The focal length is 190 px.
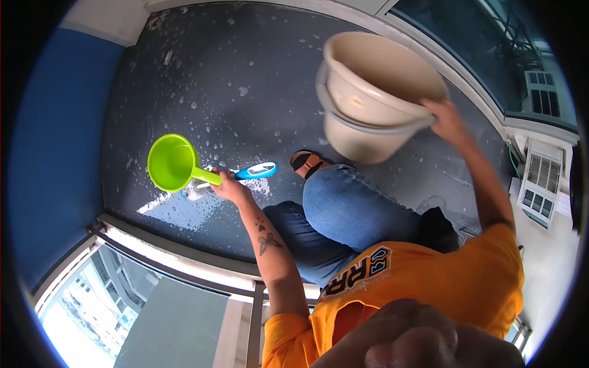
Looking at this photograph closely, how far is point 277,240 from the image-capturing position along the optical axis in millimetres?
420

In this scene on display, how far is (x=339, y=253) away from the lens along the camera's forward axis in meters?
0.473

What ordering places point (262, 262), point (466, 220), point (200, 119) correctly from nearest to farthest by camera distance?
1. point (262, 262)
2. point (200, 119)
3. point (466, 220)

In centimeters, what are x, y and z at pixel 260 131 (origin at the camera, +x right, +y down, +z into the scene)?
(-13.5, -21.4, 68.0)

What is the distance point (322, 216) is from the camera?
0.289 m

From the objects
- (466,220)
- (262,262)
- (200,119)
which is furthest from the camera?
(466,220)

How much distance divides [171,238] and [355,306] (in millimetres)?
934

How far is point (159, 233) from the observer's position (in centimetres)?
78.8

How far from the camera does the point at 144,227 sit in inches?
30.28

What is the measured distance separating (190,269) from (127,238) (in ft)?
1.339

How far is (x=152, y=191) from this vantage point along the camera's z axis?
2.328 feet

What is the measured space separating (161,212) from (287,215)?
27.02 inches

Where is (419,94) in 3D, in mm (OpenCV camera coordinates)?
(336, -256, 386)

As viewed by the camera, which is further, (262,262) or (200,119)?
(200,119)

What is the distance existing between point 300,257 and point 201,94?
689mm

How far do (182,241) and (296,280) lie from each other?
70.0 cm

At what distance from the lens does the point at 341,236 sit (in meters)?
0.300

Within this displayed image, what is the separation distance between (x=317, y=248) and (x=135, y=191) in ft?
3.022

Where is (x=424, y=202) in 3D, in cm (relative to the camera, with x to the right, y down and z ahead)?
(66.3, 7.3, 80.8)

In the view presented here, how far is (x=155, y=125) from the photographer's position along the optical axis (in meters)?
0.626

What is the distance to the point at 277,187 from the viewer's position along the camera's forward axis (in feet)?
2.427

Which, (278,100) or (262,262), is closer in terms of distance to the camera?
(262,262)
